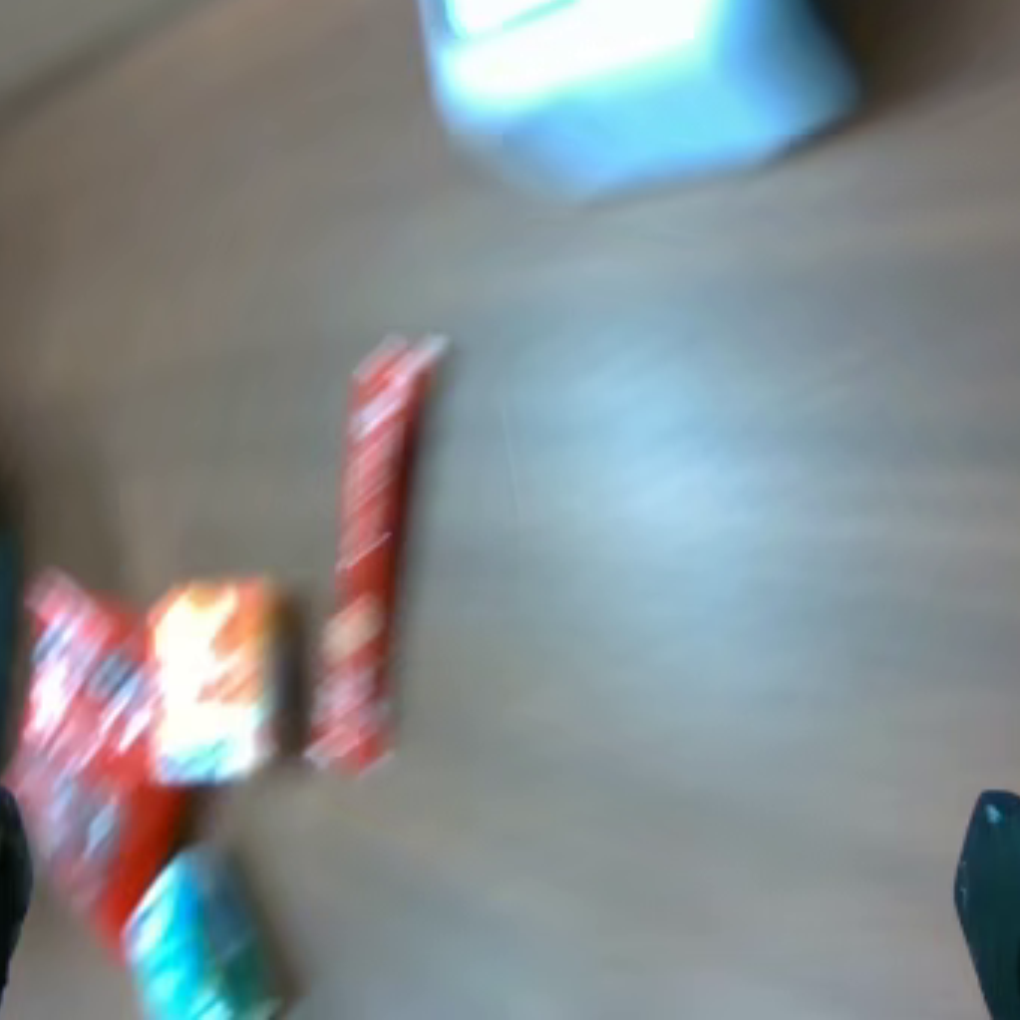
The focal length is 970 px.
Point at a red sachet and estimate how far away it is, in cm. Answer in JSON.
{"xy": [399, 366], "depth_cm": 36.5}
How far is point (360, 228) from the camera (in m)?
0.40
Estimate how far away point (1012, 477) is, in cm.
22.0
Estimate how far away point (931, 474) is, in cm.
23.3
